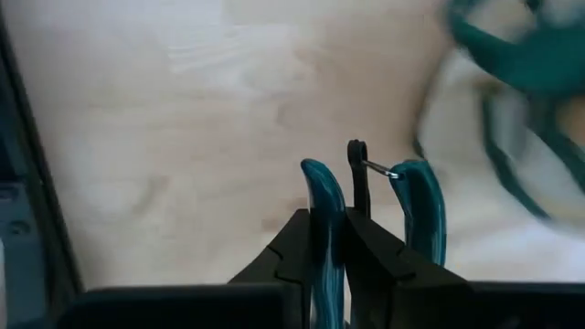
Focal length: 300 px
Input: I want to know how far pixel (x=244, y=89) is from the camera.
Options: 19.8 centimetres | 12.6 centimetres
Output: 19.8 centimetres
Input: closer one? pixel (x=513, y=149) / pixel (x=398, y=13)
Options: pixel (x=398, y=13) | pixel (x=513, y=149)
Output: pixel (x=398, y=13)
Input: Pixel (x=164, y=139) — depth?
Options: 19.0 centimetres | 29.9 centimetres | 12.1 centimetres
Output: 19.0 centimetres
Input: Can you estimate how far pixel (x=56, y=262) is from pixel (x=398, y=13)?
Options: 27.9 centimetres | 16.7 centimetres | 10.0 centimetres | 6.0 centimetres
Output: 27.9 centimetres
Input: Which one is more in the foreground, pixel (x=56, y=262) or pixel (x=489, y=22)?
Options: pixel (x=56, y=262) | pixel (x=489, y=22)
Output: pixel (x=56, y=262)
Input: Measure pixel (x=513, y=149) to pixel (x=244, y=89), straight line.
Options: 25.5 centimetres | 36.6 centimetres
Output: 25.5 centimetres
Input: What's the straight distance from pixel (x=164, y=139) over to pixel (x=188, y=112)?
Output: 2.3 centimetres
